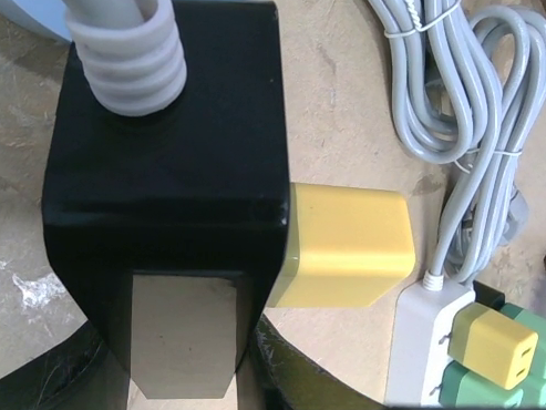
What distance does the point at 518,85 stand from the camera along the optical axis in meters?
0.287

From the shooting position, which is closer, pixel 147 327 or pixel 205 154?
pixel 205 154

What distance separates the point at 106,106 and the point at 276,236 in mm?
30

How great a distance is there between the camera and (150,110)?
0.220ft

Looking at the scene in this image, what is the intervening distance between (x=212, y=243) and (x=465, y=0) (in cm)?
28.5

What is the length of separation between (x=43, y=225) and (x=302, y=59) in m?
0.184

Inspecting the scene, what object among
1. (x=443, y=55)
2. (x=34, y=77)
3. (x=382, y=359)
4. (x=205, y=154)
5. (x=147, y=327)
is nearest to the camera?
(x=205, y=154)

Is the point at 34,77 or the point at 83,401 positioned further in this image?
the point at 34,77

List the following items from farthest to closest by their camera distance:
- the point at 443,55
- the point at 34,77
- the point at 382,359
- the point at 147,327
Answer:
the point at 382,359 → the point at 443,55 → the point at 34,77 → the point at 147,327

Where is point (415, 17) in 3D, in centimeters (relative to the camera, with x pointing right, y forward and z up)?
(6.3, 22.7, 8.4)

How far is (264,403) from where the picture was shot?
73 millimetres

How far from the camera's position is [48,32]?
125 millimetres

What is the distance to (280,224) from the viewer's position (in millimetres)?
66

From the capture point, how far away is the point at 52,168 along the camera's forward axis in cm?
6.2

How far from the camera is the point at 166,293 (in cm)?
7.5

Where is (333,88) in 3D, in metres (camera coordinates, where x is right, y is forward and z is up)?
(0.029, 0.244, 0.057)

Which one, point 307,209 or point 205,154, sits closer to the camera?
point 205,154

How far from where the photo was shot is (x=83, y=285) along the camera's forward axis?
0.070m

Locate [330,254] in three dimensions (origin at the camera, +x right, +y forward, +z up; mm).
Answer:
(14, 125, -13)

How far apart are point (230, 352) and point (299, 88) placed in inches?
5.97

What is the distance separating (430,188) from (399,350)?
0.410 feet

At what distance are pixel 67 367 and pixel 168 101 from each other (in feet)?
0.175

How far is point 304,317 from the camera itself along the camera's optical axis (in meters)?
0.287
